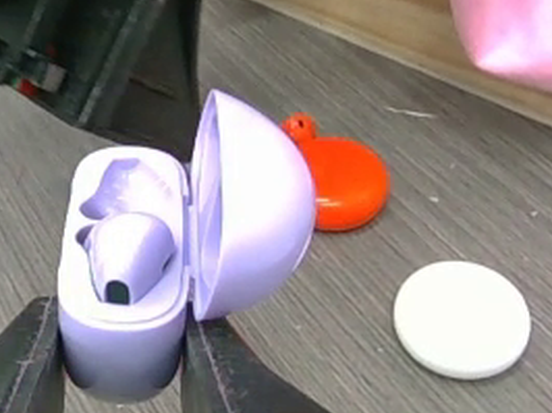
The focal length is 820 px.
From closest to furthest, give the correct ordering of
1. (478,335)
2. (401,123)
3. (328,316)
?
(478,335) → (328,316) → (401,123)

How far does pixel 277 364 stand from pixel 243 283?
21.1 centimetres

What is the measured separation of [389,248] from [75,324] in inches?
10.23

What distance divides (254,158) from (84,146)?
30.1 centimetres

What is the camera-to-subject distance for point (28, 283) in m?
0.347

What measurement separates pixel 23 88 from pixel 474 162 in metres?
0.221

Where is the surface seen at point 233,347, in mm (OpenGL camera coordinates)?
(-6, -20, -117)

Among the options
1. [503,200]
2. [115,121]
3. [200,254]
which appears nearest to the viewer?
[200,254]

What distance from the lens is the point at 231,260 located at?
0.116 metres

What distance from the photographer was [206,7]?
0.496 metres

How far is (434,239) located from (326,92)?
110 millimetres

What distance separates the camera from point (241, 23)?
483 millimetres

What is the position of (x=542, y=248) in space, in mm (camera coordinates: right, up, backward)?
(111, -18, -368)

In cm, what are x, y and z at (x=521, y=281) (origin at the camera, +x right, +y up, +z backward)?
(9.9, -3.1, -35.6)

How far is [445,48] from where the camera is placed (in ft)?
1.424

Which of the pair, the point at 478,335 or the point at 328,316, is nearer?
the point at 478,335

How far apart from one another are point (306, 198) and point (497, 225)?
0.266 meters

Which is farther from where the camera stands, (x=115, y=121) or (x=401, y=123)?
(x=401, y=123)

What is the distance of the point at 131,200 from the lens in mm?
139

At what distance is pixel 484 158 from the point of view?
15.99 inches

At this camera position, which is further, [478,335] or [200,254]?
[478,335]

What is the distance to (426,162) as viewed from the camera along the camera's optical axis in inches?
15.88

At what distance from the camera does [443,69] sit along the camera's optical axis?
0.442 metres
